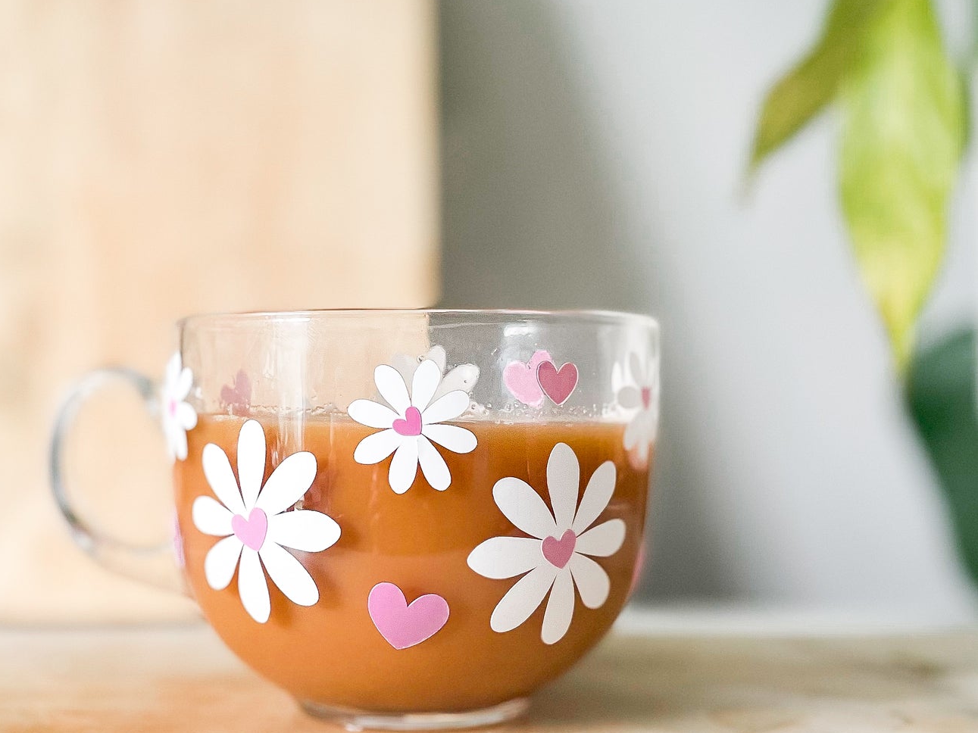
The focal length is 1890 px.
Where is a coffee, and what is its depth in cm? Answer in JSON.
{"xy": [424, 559], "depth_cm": 41.9}
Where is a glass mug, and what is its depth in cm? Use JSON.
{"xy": [399, 498], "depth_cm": 41.9}
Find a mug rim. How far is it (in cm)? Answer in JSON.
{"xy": [427, 311], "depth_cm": 42.8}
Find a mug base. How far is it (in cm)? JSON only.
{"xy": [418, 715], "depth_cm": 43.7}
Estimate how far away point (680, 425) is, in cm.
65.9
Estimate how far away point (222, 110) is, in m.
0.621
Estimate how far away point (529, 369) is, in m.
0.431
